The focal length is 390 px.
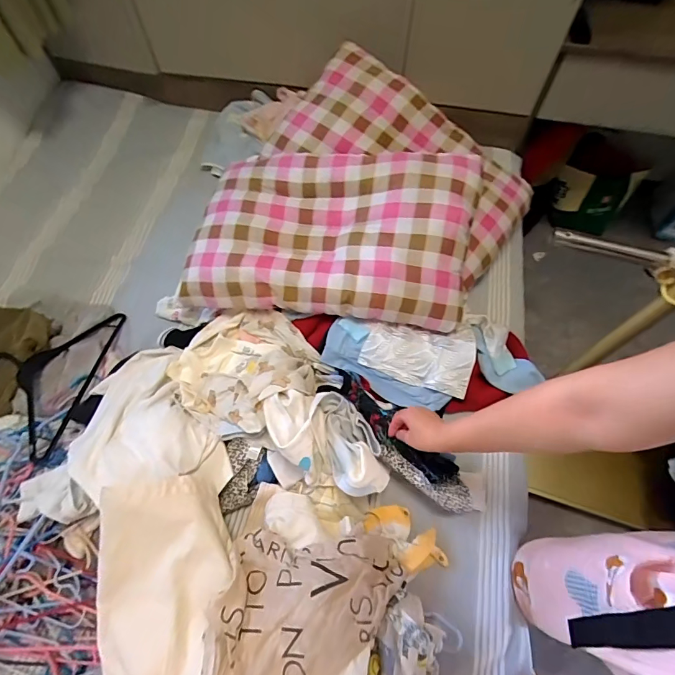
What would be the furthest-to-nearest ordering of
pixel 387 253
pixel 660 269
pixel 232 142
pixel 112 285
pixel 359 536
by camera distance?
pixel 232 142, pixel 112 285, pixel 387 253, pixel 359 536, pixel 660 269

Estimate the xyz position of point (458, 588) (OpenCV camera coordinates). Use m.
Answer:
(0.206, 0.429, 0.668)

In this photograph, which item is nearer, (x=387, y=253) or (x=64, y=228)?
(x=387, y=253)

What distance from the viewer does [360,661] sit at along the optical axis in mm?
554

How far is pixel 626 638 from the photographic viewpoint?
1.373 ft

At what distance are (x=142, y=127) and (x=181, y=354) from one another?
723 millimetres

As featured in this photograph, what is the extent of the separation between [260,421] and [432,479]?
1.038ft

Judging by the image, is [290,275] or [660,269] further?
[290,275]

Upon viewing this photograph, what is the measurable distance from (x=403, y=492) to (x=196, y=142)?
106.1 centimetres

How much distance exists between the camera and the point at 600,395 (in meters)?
0.356

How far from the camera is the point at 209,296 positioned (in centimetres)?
80.7

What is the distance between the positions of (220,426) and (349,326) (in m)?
0.312

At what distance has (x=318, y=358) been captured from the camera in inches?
31.98

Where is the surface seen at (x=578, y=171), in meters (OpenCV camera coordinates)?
(0.827, -0.569, 1.344)

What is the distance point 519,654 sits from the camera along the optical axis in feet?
2.108

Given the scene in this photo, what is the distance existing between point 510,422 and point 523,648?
1.543 ft

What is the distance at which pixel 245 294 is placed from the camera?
0.795 m

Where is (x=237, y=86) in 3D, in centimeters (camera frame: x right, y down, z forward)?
(-29.1, -73.2, 113.9)

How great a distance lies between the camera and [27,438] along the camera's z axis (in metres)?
0.694

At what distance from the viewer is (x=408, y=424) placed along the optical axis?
62.3 centimetres

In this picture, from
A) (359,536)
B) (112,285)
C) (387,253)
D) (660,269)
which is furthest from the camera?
(112,285)

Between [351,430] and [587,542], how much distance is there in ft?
1.263
